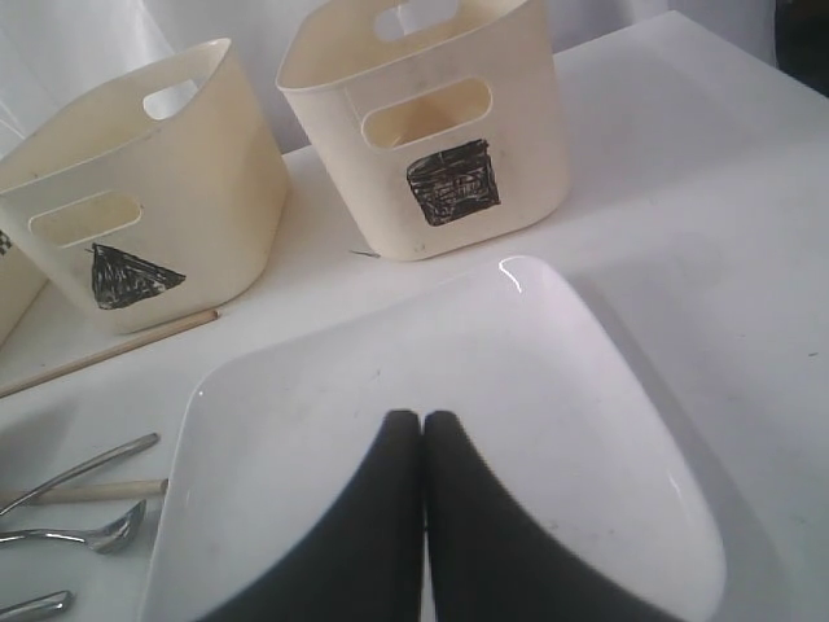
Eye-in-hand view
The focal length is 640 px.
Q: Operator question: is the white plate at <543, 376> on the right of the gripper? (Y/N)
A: Y.
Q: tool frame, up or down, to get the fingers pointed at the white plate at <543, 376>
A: down
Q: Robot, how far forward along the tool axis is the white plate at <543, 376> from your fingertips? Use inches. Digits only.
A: 7.9
